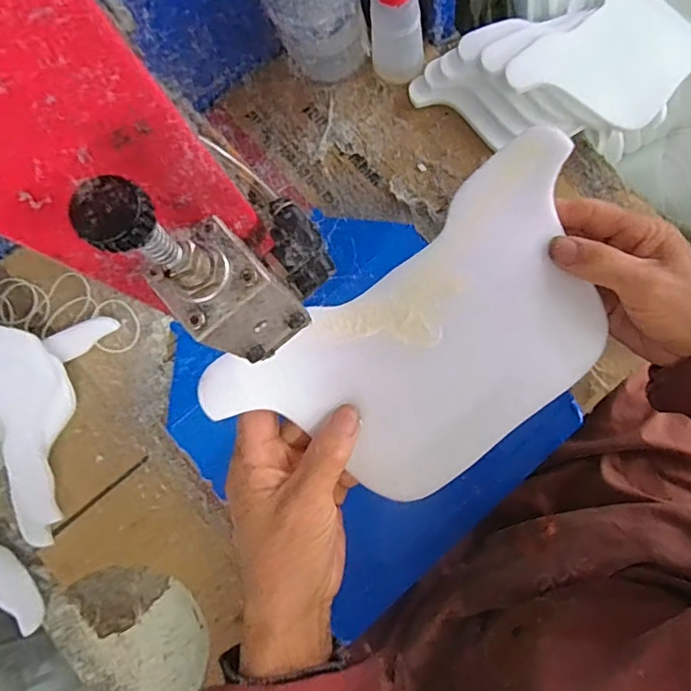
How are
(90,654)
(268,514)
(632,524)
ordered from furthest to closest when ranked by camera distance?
(90,654), (632,524), (268,514)

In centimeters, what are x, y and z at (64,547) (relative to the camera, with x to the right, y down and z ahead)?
(-23.7, 17.5, 51.6)

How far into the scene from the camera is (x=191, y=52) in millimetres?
515

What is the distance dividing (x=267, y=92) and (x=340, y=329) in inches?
14.05

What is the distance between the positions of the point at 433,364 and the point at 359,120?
0.34 metres

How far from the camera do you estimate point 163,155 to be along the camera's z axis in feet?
0.56

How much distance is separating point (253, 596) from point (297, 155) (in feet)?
1.36

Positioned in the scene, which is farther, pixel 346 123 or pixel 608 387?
pixel 346 123

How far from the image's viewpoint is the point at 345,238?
522mm

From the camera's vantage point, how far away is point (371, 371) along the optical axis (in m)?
0.32

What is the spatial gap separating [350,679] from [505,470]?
0.24m

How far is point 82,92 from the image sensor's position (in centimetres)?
13.8

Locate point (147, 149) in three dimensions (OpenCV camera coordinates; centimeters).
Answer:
(-5.5, -5.7, 16.4)

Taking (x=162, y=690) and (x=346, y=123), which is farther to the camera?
(x=346, y=123)

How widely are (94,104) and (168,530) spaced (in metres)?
0.43

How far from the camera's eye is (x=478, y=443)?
12.58 inches

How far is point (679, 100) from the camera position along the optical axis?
59.9 centimetres

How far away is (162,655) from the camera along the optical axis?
1.625 feet

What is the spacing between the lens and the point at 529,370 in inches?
12.20

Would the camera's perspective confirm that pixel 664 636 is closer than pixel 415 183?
Yes

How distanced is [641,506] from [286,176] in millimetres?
471

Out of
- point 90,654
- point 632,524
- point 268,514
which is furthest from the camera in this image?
point 90,654

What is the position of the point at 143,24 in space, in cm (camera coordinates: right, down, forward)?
(-16.1, -26.6, 46.9)
